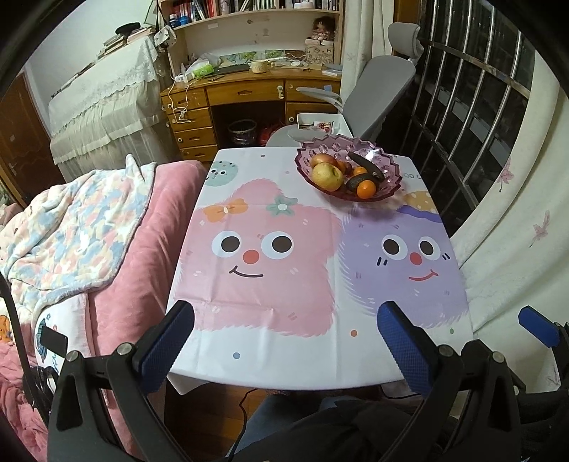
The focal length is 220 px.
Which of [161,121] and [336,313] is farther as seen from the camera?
[161,121]

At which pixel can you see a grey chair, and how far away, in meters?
(377, 100), 0.630 meters

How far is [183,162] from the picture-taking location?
2.787 feet

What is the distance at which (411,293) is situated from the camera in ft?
1.268

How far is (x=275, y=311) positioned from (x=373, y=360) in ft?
0.665

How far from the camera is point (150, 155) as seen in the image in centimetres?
133.0

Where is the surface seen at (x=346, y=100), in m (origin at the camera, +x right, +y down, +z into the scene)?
(0.325, -0.723, 0.928)

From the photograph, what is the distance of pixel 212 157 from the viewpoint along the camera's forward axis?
151.1 cm

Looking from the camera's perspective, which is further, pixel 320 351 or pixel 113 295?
pixel 113 295

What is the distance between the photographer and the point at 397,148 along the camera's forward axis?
3.151ft

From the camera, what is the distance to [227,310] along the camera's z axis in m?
0.385

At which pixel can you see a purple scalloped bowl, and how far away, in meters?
(389, 162), 0.516 meters

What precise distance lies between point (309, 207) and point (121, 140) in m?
1.591

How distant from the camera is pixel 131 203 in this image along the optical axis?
0.728 metres

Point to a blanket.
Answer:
[78, 227]

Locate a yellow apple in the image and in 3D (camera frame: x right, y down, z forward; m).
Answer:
(327, 177), at (0.094, -0.136, 0.447)

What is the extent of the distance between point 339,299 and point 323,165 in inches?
11.09

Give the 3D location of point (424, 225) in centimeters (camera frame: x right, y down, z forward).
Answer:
(36.1, -4.1, 47.7)

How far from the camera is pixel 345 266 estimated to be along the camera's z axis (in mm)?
428

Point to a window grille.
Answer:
(480, 107)

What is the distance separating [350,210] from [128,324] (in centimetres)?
69.0

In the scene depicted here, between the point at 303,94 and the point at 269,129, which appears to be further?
the point at 269,129

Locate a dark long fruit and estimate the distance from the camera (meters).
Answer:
(366, 165), 0.530 meters
